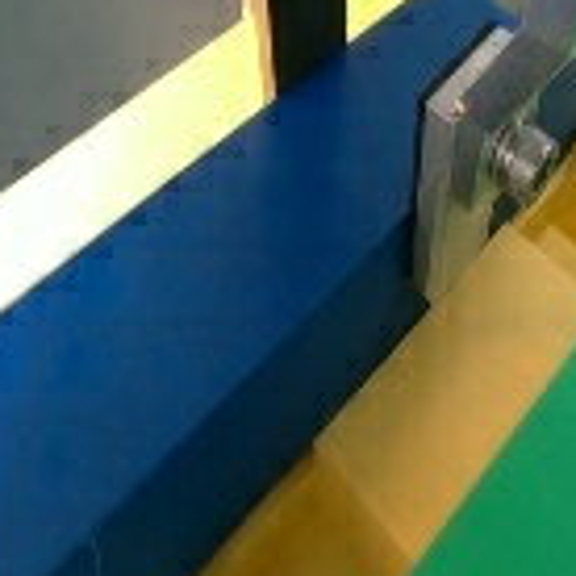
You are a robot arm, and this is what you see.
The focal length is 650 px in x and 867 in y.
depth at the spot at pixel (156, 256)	121 mm
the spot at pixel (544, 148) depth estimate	106 mm
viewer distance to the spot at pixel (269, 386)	114 mm
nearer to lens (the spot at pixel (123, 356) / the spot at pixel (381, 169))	the spot at pixel (123, 356)
